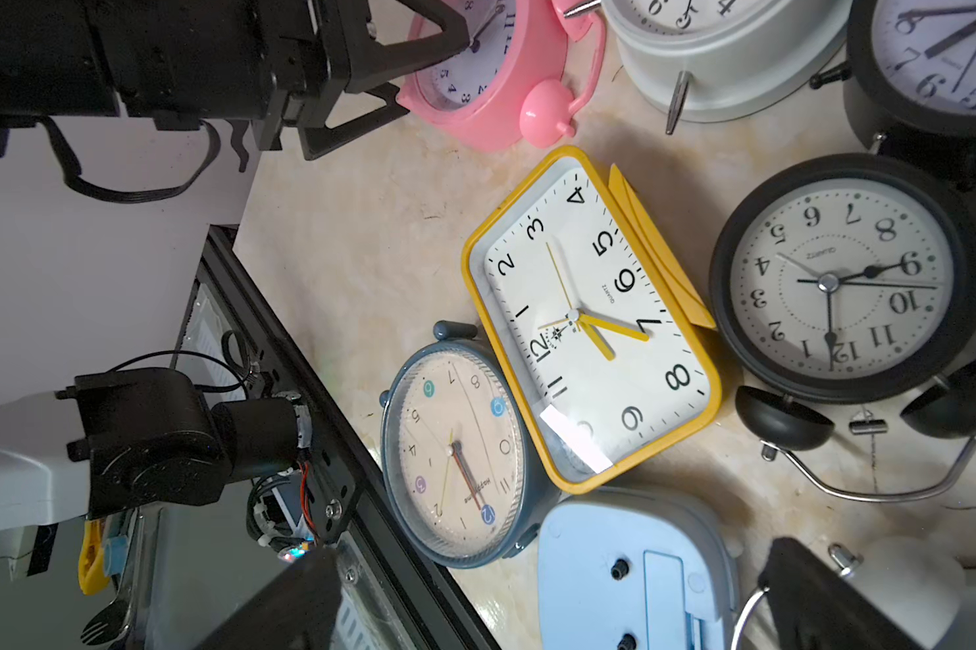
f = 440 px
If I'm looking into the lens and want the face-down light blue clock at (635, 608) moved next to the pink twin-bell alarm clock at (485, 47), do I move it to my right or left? right
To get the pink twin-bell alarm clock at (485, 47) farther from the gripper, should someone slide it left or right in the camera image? left
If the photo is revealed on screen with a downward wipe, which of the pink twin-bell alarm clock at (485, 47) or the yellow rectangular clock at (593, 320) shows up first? the pink twin-bell alarm clock
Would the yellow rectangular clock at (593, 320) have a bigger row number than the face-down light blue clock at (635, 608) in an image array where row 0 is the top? no
